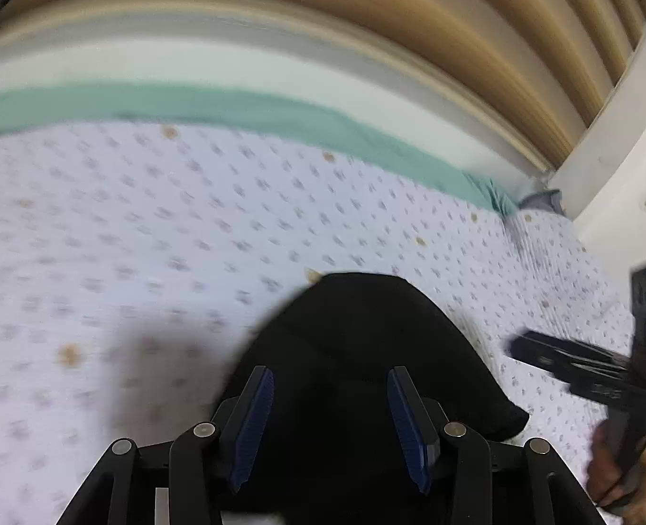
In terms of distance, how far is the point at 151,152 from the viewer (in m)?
0.295

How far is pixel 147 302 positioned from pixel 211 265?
0.070 metres

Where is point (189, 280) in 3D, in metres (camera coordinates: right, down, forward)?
(-0.118, 0.013, 0.239)

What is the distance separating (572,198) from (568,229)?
0.389 ft

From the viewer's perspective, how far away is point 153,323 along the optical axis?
20.3 centimetres

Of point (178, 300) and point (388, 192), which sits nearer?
point (178, 300)

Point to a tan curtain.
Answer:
[386,29]

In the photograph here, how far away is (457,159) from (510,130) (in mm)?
153

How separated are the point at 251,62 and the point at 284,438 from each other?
0.488 m

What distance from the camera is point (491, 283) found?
17.78 inches

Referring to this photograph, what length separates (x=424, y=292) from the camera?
14.28 inches

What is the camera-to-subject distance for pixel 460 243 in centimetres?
47.6

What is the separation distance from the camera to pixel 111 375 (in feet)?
0.532

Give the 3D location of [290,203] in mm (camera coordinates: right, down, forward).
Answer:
(-39, -72, 349)

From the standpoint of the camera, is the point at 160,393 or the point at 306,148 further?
the point at 306,148

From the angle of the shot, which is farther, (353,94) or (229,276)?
(353,94)

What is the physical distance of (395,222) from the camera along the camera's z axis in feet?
1.390

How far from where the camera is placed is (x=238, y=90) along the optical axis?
1.315 ft
